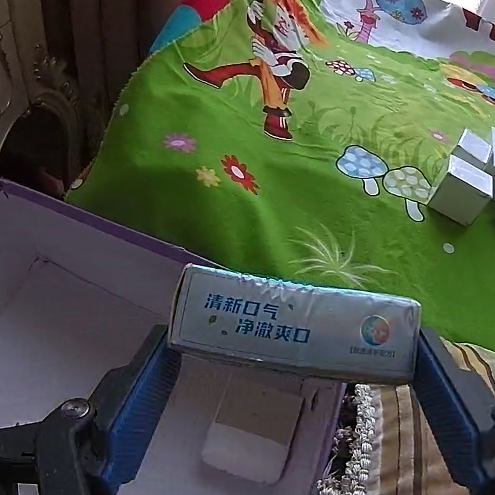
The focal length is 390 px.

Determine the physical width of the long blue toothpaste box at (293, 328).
About 2.5cm

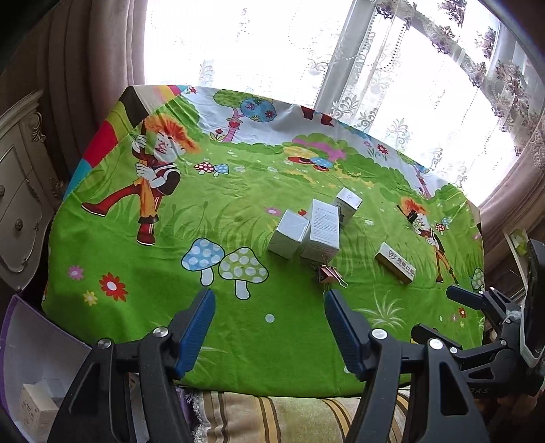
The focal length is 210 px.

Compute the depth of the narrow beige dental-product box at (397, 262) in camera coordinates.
About 29.2cm

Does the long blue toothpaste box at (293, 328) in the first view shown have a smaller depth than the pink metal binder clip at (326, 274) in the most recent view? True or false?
True

